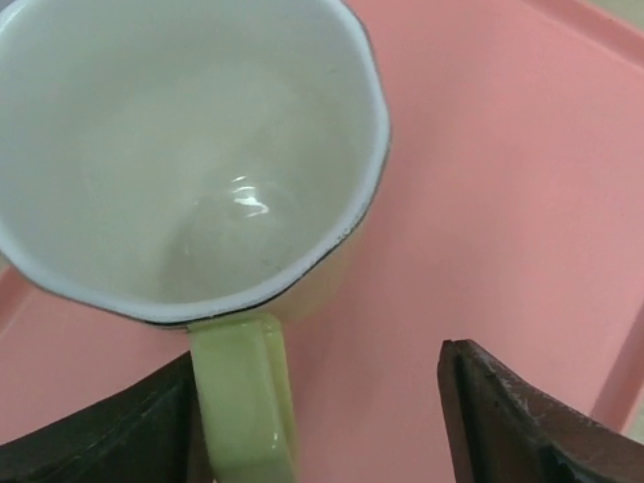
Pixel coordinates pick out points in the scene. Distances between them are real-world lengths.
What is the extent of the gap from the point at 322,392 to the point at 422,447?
41 millimetres

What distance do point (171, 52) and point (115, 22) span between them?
12 mm

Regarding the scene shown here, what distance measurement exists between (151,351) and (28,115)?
0.112 meters

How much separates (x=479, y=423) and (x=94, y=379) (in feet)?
0.510

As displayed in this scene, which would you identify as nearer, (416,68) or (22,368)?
(22,368)

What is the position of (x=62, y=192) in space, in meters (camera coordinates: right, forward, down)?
(-0.052, 0.121, -0.010)

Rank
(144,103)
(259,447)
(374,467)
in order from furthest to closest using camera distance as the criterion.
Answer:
(374,467)
(144,103)
(259,447)

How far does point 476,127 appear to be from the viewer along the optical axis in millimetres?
232

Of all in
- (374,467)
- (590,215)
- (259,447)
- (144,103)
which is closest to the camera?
(259,447)

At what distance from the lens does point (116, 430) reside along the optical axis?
89mm

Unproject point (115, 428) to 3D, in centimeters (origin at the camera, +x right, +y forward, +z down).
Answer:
(-3.2, 9.0, 2.9)

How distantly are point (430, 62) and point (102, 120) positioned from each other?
0.152 m

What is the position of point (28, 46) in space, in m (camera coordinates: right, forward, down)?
(-0.058, 0.120, -0.039)

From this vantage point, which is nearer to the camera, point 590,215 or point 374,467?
point 374,467

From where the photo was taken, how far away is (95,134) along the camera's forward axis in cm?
12.8

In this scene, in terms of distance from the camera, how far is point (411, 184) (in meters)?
0.226

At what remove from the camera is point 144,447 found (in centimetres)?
9.3

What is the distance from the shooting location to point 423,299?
0.708ft

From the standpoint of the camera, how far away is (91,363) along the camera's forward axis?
0.695 ft

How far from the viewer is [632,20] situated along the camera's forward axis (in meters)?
0.246

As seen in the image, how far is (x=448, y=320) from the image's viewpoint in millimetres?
214

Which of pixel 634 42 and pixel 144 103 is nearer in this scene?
pixel 144 103

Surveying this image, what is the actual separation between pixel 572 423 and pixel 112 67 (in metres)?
0.116
